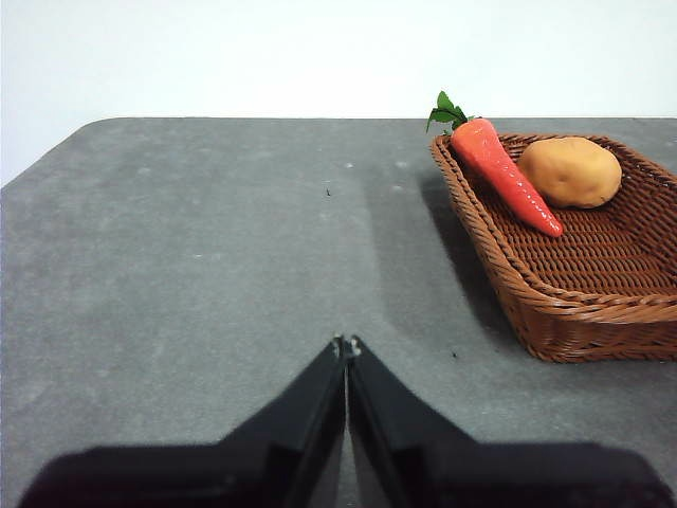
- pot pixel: no pot in view
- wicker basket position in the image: [550, 307]
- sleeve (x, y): not visible
